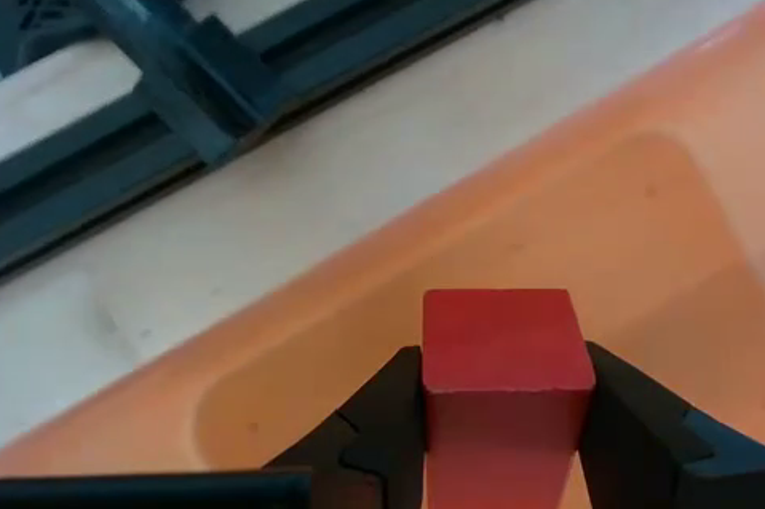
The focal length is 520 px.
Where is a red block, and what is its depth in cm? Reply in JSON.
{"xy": [505, 340], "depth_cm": 9.2}
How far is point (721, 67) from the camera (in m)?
0.15
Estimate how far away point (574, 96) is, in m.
0.15
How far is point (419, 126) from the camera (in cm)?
14.4
